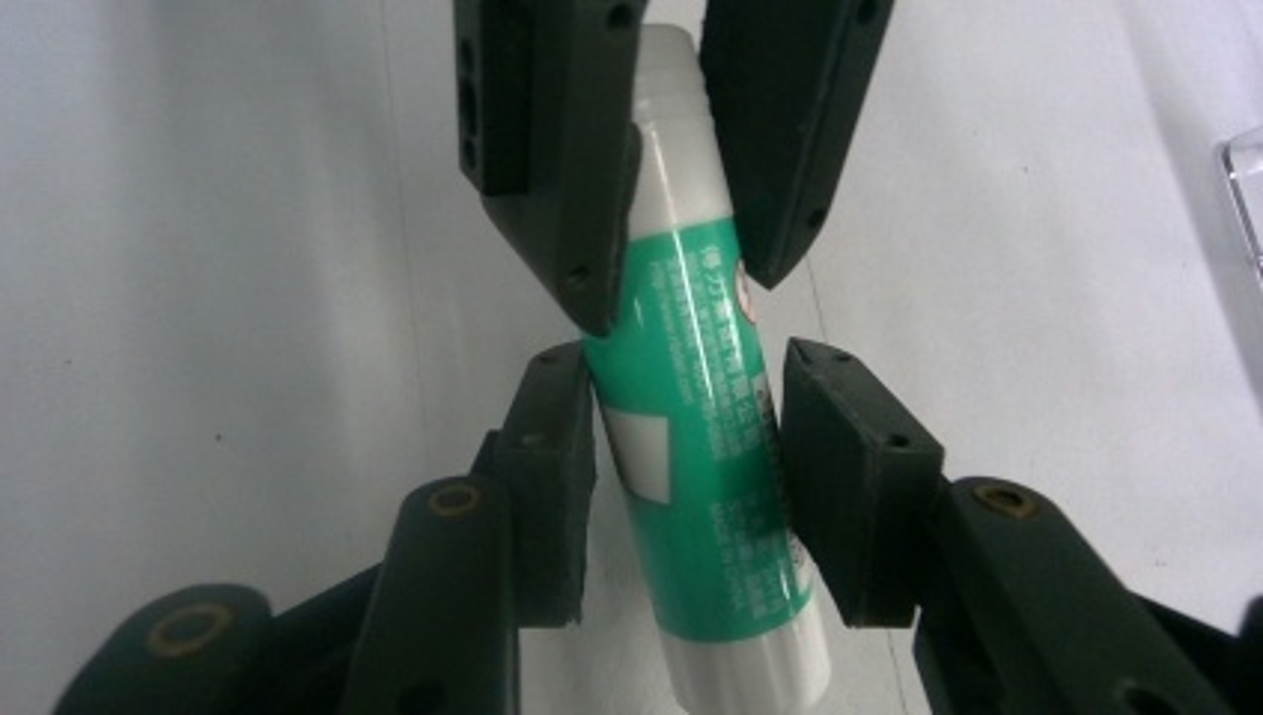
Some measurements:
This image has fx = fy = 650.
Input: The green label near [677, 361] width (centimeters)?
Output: That'd be about 2.0 cm.
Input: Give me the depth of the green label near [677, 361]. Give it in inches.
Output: It's about 3.0 in away.
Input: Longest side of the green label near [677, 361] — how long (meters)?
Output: I'd guess 0.049 m.
